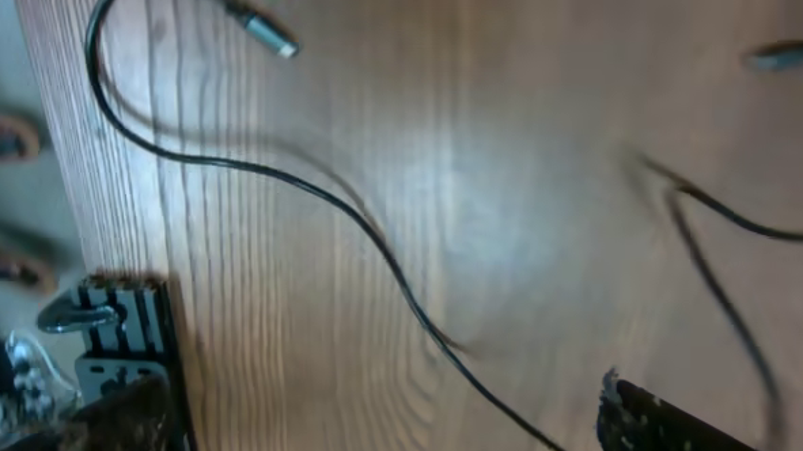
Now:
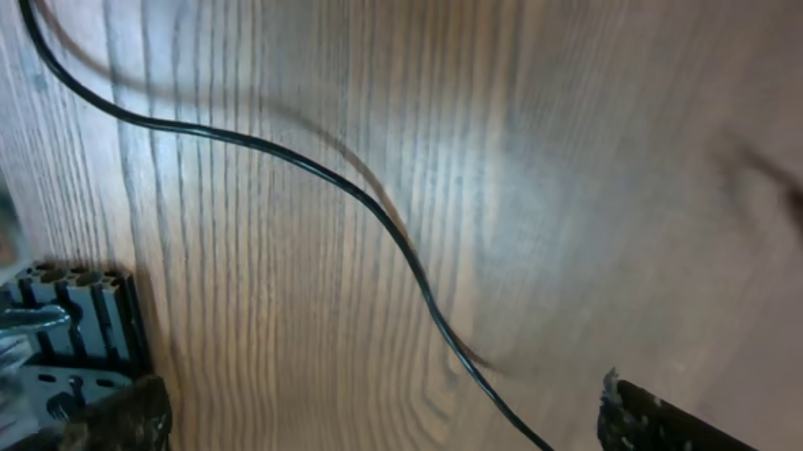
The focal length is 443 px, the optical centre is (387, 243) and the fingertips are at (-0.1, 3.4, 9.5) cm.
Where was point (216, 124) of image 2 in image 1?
[232, 157]
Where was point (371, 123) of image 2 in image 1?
[351, 152]
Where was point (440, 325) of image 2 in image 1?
[417, 313]
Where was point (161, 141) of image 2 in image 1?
[189, 172]
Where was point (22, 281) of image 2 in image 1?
[80, 288]
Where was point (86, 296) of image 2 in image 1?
[130, 299]
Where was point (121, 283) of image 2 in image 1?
[158, 287]
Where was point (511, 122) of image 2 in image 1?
[459, 146]
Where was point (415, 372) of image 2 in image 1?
[400, 356]
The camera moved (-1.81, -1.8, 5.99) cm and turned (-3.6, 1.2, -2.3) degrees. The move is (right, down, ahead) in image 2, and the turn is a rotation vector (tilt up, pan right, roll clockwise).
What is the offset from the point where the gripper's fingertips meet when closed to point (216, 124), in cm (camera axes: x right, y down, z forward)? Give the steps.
Match in image 1: (232, 157)
Lens distortion: small
Without the rotation = (232, 157) rotated by (3.6, -1.2, 2.3) degrees = (223, 120)
Parallax in x = 223 - 216 = 7 px, too small to triangulate
Estimated depth ≈ 21.7 cm
Right of the camera = (x - centre x) × depth / focal length = (216 - 387) × 21.7 / 443 = -8.4 cm
Down from the camera = (y - centre y) × depth / focal length = (124 - 243) × 21.7 / 443 = -5.8 cm
From the fingertips = (right, down, depth) - fingertips = (-8.4, -5.8, 21.7) - (-0.1, 3.4, 9.5) = (-8.3, -9.2, 12.2) cm
Between the fingers? no
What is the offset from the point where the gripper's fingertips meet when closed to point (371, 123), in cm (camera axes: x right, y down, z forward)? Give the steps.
Match in image 1: (351, 152)
Lens distortion: small
Without the rotation = (351, 152) rotated by (3.6, -1.2, 2.3) degrees = (345, 121)
Parallax in x = 345 - 371 = -26 px
Pixels from centre = 345 - 387 = -42 px
Depth = (focal length × move right - pixels from centre × move ahead) / parallax = (443 × (-1.81) - (-42) × 5.99) / (-26) = (-801.83 - (-251.58)) / (-26) = -550.25 / (-26) = 21.2 cm
Right of the camera = (x - centre x) × depth / focal length = (371 - 387) × 21.2 / 443 = -0.8 cm
Down from the camera = (y - centre y) × depth / focal length = (123 - 243) × 21.2 / 443 = -5.7 cm
From the fingertips = (right, down, depth) - fingertips = (-0.8, -5.7, 21.2) - (-0.1, 3.4, 9.5) = (-0.7, -9.1, 11.7) cm
Between the fingers? no
